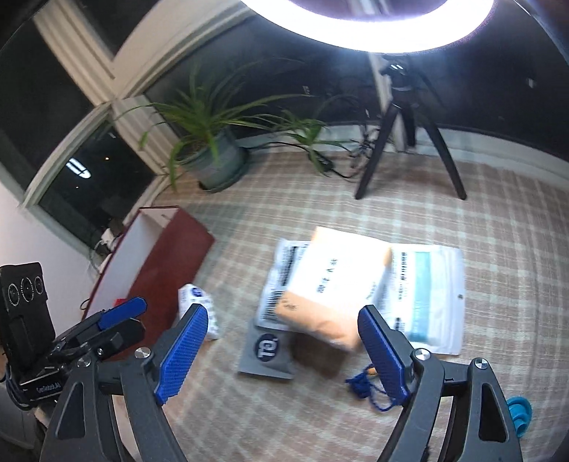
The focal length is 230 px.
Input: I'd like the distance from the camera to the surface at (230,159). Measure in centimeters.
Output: 47.1
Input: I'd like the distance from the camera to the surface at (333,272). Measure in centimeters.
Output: 20.9
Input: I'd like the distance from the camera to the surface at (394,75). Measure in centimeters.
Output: 18.5
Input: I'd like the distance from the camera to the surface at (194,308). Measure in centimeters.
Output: 10.4
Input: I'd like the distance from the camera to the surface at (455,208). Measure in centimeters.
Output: 25.7
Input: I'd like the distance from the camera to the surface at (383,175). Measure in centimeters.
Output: 34.4
